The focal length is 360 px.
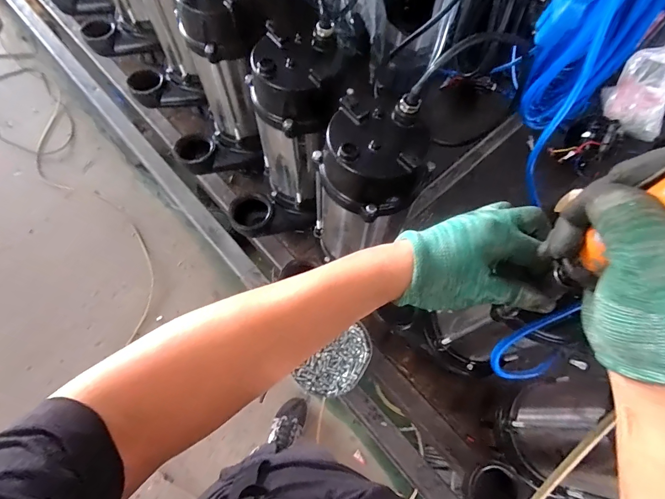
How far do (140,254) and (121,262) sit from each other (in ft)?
0.28

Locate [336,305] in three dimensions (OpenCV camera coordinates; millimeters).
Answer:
(3, 44, 282)

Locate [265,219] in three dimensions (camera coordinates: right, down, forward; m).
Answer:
(-0.116, -0.052, 0.618)

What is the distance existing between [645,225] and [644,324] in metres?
0.05

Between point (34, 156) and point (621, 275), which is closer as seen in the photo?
point (621, 275)

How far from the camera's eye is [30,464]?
20.4 cm

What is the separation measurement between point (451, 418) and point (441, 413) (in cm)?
1.8

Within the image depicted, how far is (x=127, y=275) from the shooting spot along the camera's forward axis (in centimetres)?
175.6

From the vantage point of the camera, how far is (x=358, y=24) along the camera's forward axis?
84.1cm

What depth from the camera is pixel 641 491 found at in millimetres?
205

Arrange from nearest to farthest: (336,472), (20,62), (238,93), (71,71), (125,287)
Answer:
(336,472) → (238,93) → (71,71) → (125,287) → (20,62)

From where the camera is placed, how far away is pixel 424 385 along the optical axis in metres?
0.61

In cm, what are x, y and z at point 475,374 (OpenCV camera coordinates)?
(23.8, 20.7, 59.6)

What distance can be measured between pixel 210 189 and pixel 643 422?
739 mm

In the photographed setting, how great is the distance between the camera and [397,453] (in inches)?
22.23

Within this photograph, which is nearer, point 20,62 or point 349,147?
point 349,147

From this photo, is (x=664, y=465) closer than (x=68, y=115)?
Yes

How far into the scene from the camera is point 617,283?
0.608 feet

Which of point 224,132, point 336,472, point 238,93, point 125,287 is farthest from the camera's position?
point 125,287

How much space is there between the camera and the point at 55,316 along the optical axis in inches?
64.72

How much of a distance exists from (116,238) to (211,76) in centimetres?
142.3

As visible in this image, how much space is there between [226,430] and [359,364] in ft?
3.23

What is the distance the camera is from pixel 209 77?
1.904 feet
